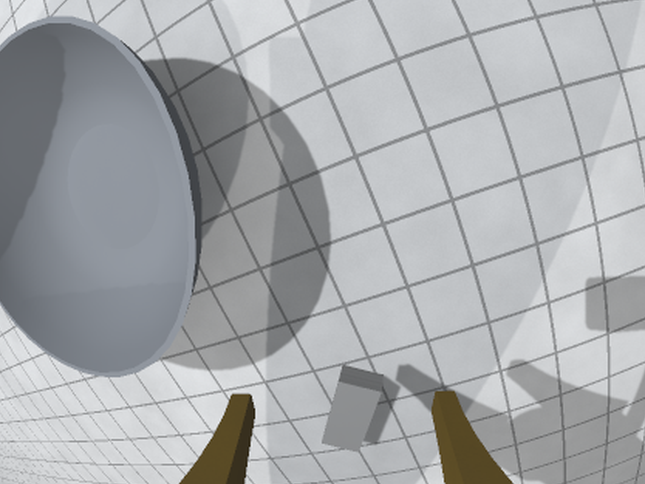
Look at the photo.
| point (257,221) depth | 19.0 centimeters |
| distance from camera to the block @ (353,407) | 19.8 centimeters |
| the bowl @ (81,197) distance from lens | 20.3 centimeters |
